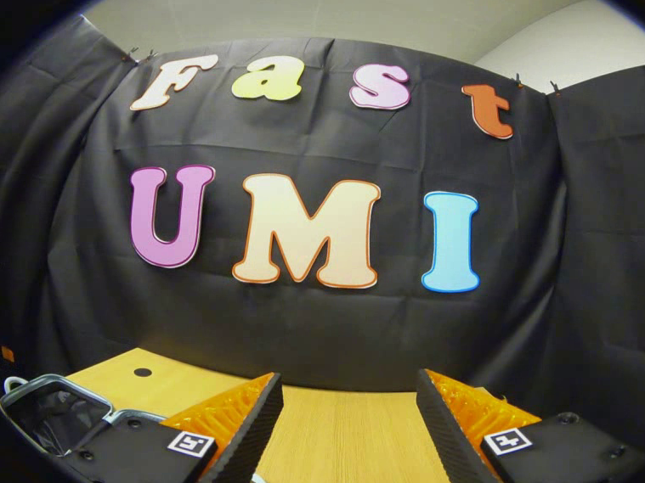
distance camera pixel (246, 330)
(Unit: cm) 68.7 centimetres
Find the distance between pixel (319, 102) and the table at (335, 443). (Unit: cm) 104.7 centimetres
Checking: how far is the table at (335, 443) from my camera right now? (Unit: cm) 43.5 centimetres
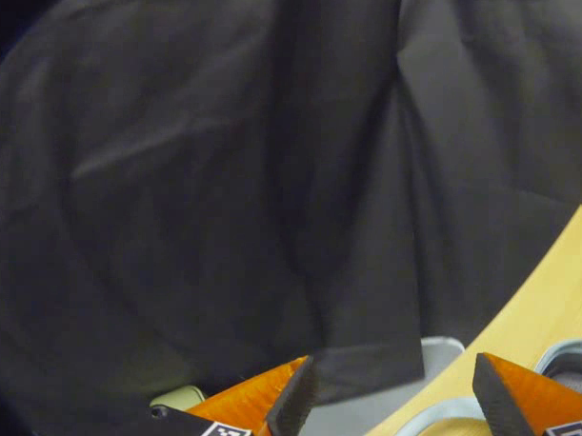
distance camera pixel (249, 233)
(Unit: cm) 53.7 centimetres
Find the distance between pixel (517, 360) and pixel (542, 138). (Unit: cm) 43.2 centimetres
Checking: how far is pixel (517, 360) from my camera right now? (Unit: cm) 16.5 centimetres
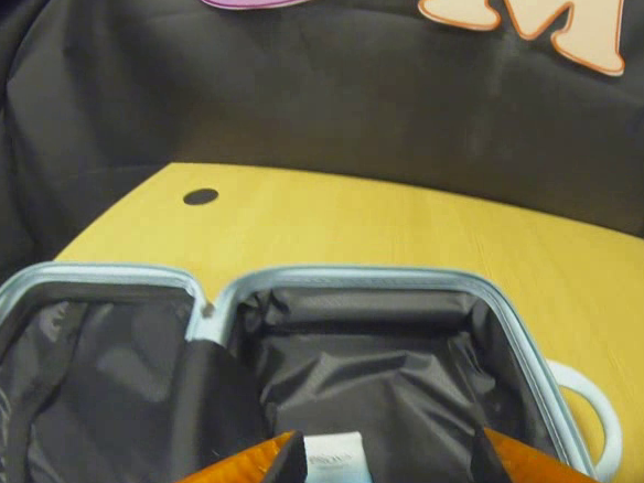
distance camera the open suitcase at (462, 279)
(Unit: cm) 26.5 centimetres
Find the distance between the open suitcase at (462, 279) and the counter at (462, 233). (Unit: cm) 23.5 centimetres
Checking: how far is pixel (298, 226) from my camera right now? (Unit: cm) 45.9 centimetres
